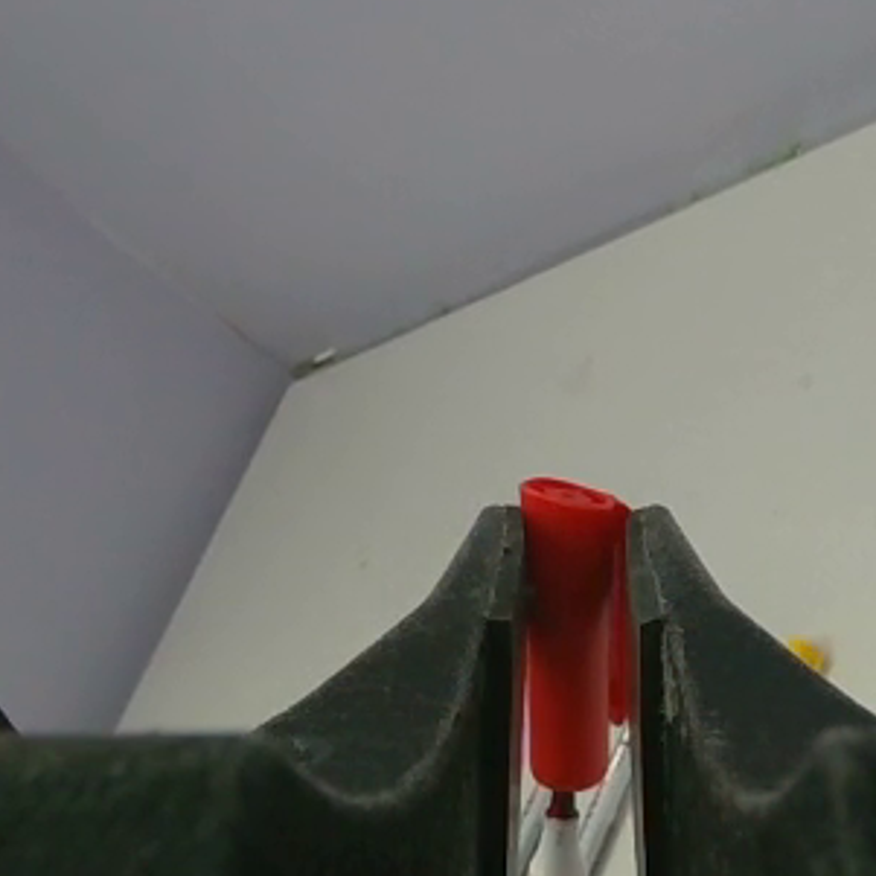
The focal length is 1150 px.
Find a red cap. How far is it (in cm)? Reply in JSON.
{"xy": [571, 525], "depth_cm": 14.4}
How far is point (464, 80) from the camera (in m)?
0.702
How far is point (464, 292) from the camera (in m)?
0.857
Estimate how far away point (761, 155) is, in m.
0.687
